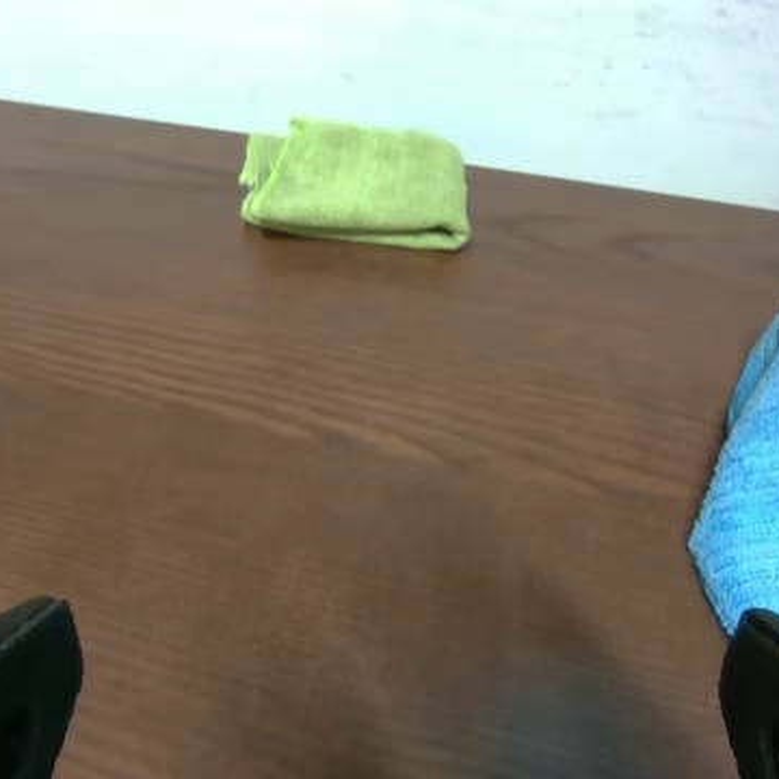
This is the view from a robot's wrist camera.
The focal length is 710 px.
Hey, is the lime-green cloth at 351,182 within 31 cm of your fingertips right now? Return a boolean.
false
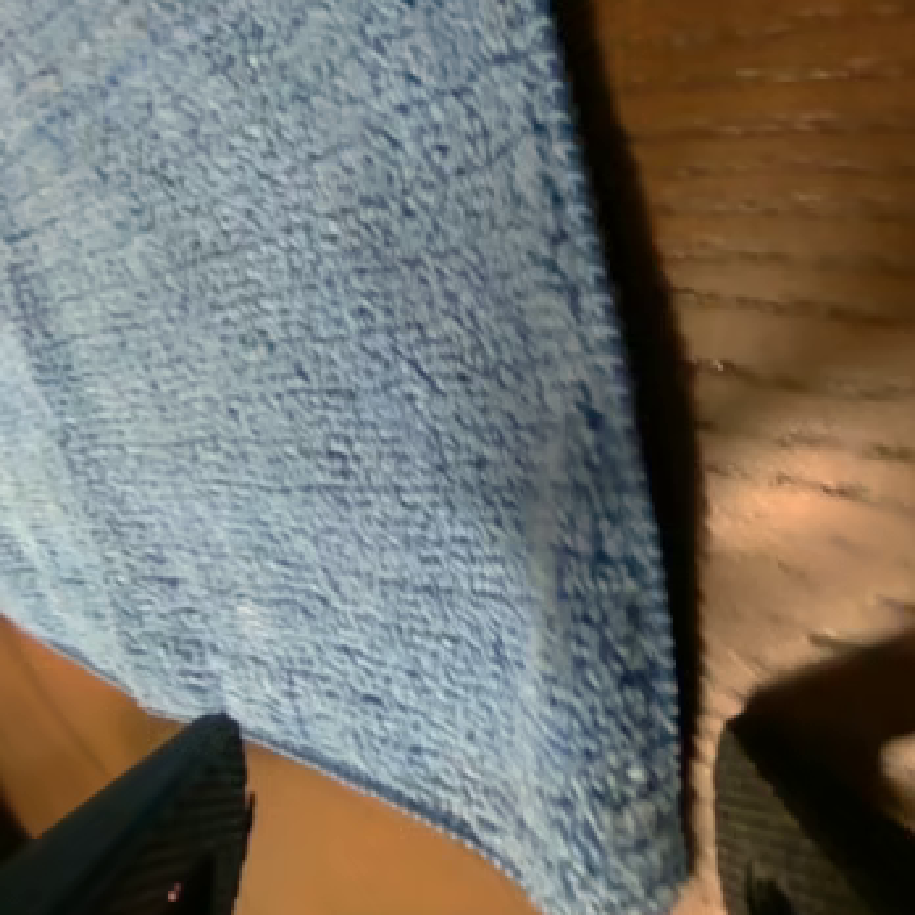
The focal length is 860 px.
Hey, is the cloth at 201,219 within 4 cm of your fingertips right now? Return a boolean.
false
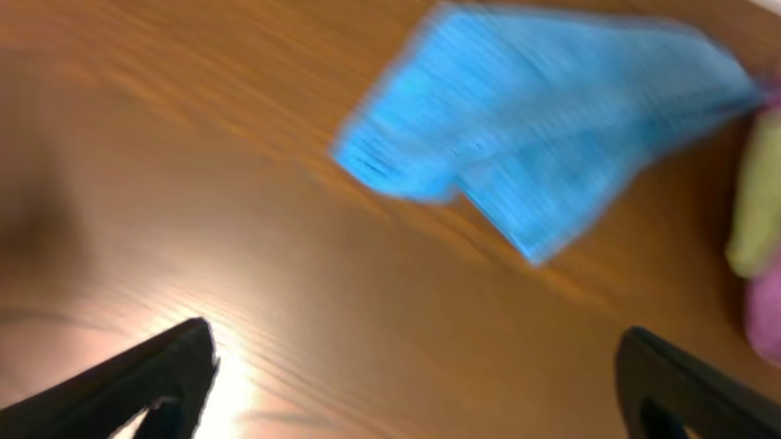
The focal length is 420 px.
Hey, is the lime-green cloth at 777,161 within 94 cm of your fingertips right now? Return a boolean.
true
